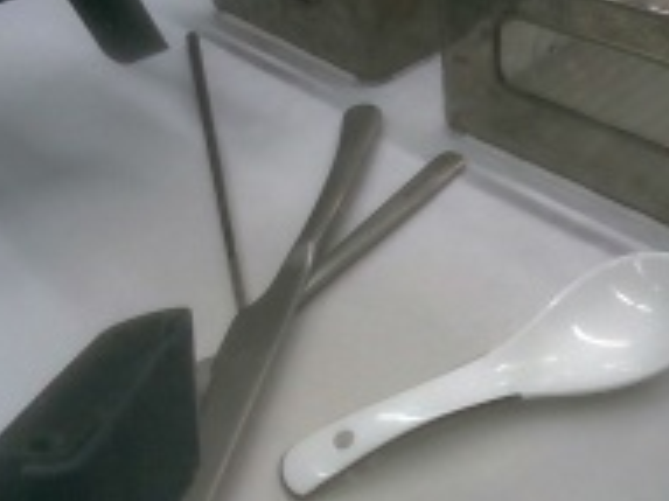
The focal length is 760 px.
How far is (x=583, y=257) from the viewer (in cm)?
26.5

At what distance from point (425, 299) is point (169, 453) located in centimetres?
18.0

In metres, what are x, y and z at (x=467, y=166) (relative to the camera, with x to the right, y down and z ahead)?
(0.055, -0.034, 0.314)

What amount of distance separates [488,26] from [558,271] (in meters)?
0.096

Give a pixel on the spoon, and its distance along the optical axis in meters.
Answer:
(527, 366), 0.225 meters

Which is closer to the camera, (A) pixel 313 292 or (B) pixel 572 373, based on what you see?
(B) pixel 572 373

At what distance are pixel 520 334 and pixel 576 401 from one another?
0.085 ft

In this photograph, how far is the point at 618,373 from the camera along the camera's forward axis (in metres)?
0.216

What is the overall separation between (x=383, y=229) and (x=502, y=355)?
0.079 metres

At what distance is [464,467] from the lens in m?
0.208

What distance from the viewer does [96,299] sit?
283mm

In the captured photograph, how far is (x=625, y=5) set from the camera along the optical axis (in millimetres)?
237

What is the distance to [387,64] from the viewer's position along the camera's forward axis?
371 mm

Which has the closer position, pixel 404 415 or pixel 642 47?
pixel 404 415

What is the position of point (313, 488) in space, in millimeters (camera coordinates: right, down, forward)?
(-6, 65, 205)

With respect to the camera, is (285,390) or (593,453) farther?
(285,390)

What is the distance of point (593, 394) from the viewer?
220 millimetres

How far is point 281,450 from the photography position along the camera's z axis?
0.723 ft
